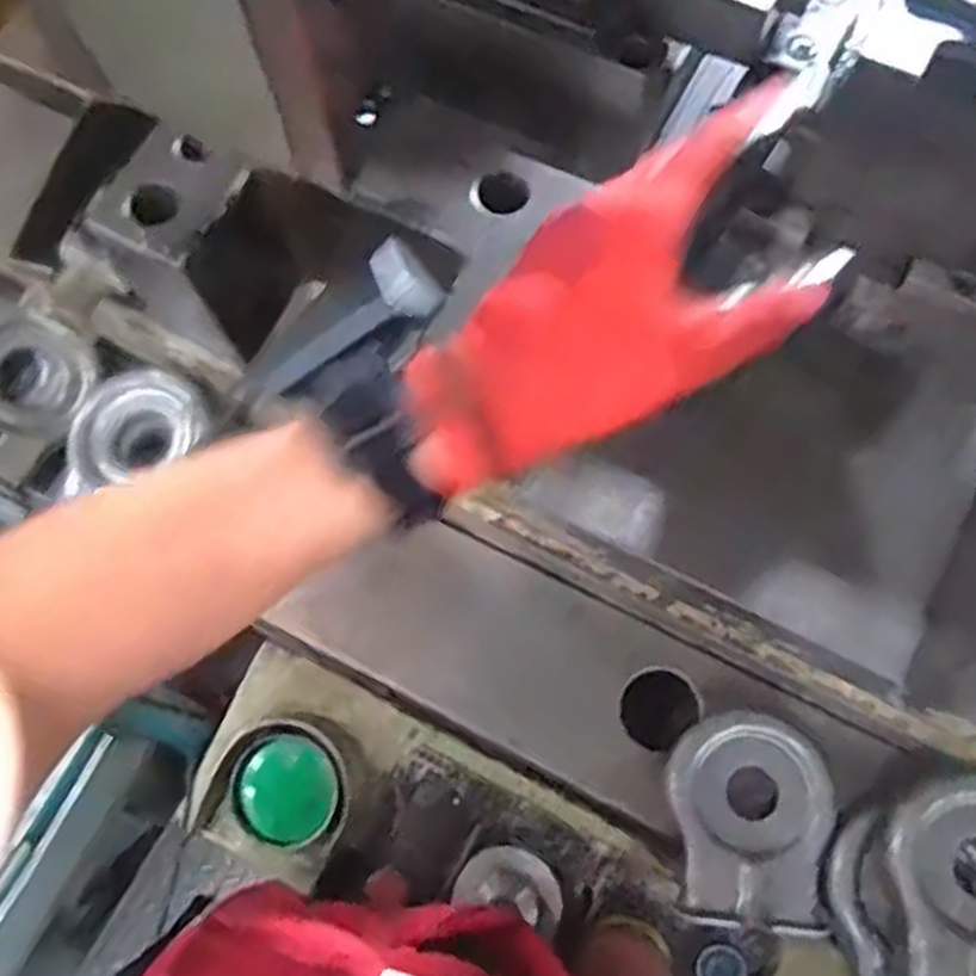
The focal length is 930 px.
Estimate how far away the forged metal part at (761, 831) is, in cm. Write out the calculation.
Endpoints: (752, 712), (754, 921)
True size: about 12.4 cm
Size in pixels = sqrt((754 - 752)^2 + (921 - 712)^2) = 209 px
Depth = focal length * true size / size in pixels = 930 * 12.4 / 209 = 55.2 cm
